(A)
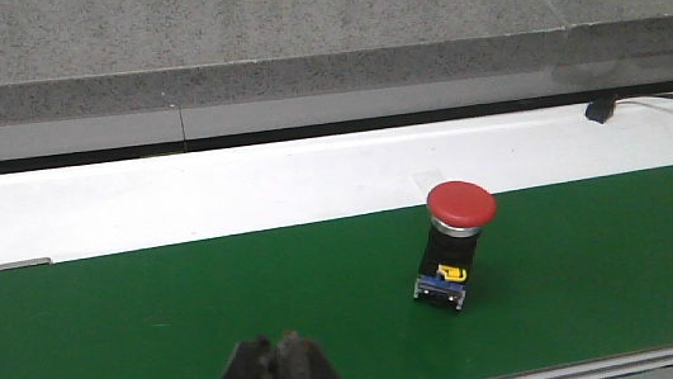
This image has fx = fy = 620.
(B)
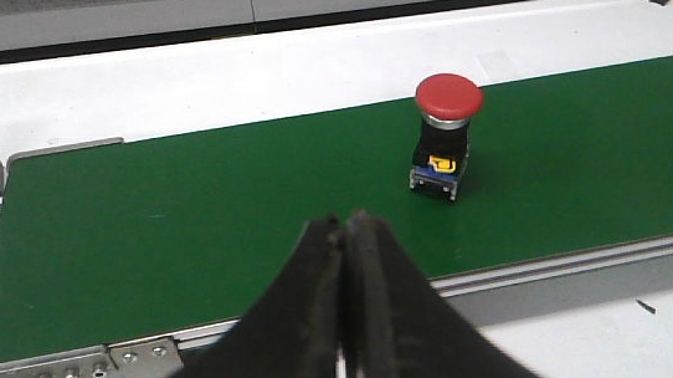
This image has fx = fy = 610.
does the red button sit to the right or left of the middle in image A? Right
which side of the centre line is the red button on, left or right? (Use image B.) Right
